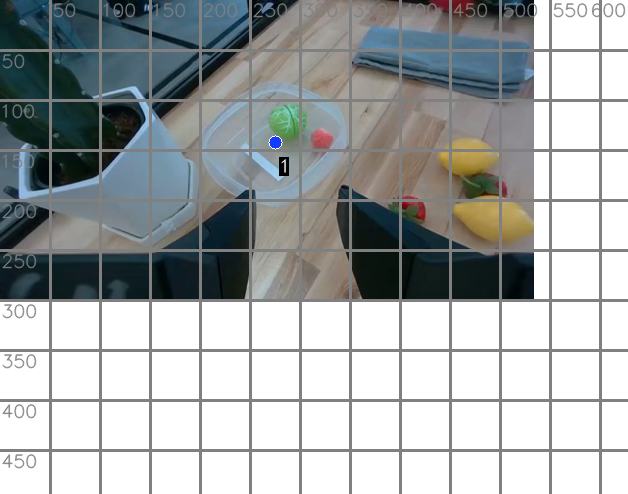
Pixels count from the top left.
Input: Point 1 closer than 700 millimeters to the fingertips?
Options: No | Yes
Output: Yes
